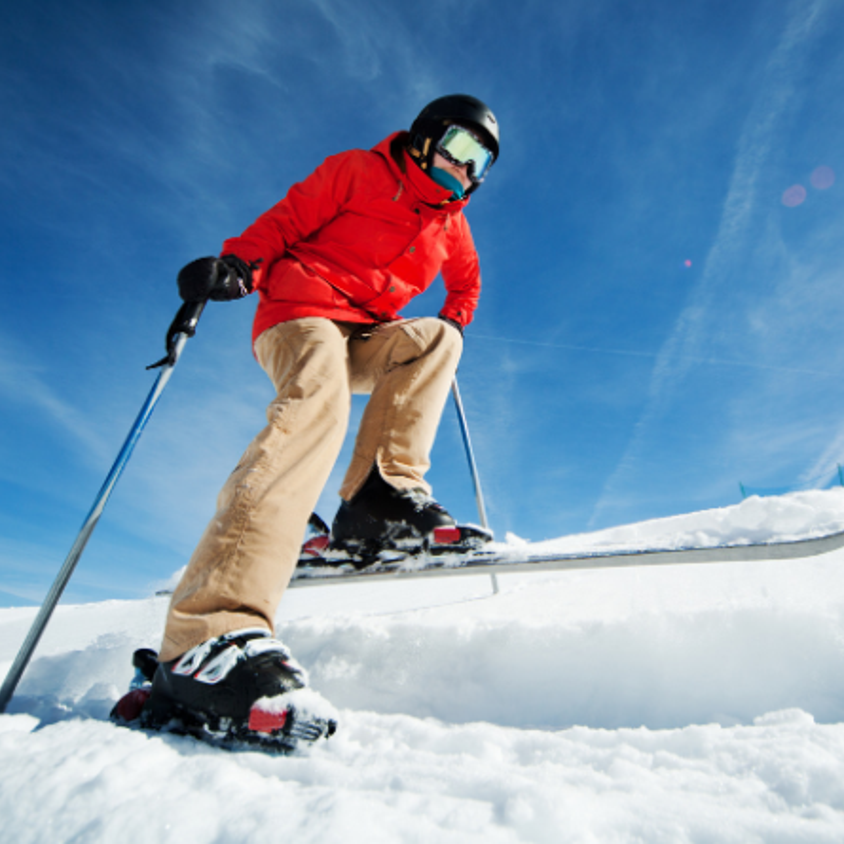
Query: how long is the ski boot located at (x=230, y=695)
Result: The span of the ski boot located at (x=230, y=695) along its longest direction is 28.0 cm.
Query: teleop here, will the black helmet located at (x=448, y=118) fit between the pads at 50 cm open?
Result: Yes.
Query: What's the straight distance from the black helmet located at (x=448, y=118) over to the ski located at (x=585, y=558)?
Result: The ski located at (x=585, y=558) lies at a distance from the black helmet located at (x=448, y=118) of about 117.6 cm.
